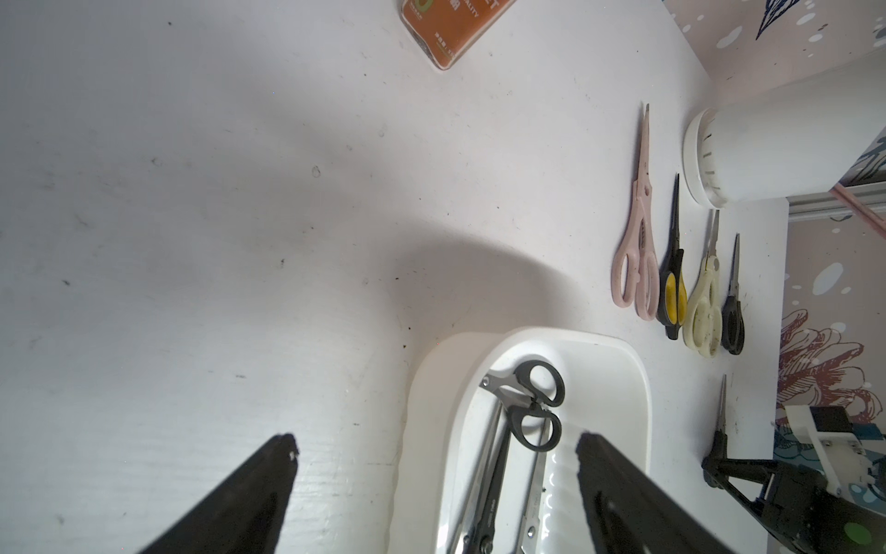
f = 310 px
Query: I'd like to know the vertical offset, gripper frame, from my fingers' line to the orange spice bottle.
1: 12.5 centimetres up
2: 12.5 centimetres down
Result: 1
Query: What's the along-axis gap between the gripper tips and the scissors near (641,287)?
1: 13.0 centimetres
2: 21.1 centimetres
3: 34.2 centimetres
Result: 2
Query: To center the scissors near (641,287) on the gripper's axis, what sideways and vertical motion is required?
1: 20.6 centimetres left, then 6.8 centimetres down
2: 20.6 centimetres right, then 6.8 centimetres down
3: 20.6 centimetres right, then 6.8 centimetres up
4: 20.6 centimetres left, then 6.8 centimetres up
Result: 2
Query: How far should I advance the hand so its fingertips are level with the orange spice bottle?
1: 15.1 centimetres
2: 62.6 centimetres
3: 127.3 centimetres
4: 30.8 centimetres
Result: 1
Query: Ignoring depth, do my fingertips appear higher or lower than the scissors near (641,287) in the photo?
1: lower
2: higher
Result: 1
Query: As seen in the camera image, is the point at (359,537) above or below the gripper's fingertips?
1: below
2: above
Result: 1
